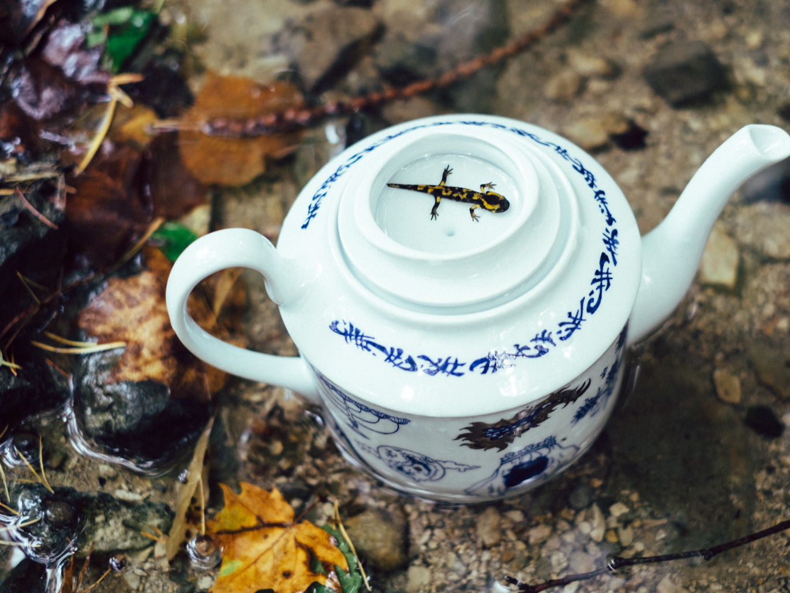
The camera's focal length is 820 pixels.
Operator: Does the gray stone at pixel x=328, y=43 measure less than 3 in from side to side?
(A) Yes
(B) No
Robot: (A)
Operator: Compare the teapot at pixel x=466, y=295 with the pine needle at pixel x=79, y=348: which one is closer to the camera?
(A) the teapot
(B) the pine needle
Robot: (A)
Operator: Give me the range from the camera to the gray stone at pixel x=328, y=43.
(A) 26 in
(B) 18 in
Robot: (B)
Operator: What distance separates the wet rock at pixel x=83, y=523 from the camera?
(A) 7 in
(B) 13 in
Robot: (B)
